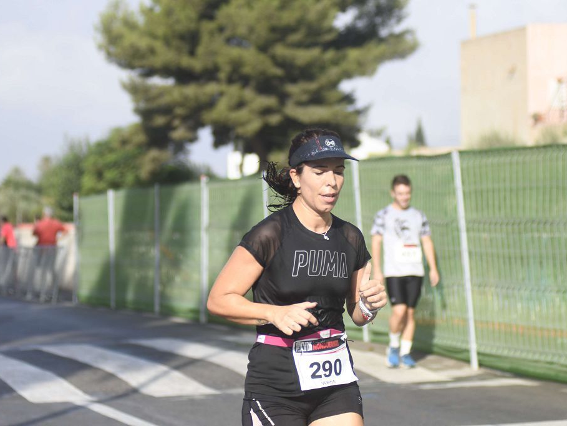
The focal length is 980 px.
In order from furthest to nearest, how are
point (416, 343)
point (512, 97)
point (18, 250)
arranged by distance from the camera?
point (512, 97) → point (18, 250) → point (416, 343)

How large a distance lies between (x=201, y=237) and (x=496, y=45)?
133 ft

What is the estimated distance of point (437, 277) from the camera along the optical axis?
33.2ft

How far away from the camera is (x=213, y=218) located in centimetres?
1534

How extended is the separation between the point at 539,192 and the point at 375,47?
102 feet

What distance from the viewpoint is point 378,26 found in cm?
4235

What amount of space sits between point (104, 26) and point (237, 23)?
7.28 metres

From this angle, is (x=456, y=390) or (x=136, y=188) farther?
(x=136, y=188)

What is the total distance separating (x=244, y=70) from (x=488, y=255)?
2820cm

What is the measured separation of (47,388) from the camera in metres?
8.92

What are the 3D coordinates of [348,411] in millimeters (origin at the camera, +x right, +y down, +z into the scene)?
(293, 887, 4372)

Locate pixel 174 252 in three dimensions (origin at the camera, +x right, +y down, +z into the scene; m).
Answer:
(-1.83, 0.66, 16.46)

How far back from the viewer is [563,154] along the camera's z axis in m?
9.39

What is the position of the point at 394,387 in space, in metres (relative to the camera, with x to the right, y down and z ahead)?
(1.07, 1.68, 9.39)

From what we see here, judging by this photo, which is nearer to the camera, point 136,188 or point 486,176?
point 486,176

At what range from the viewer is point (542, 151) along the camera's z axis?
9615 millimetres

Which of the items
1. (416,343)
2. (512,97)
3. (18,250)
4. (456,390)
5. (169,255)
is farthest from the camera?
(512,97)

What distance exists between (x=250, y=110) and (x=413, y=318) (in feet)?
94.1

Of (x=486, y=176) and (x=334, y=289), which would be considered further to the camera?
(x=486, y=176)

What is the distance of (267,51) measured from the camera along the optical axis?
124 ft

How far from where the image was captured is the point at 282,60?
37469 mm

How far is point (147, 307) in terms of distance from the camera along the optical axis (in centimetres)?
1749

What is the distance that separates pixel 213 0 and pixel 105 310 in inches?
890
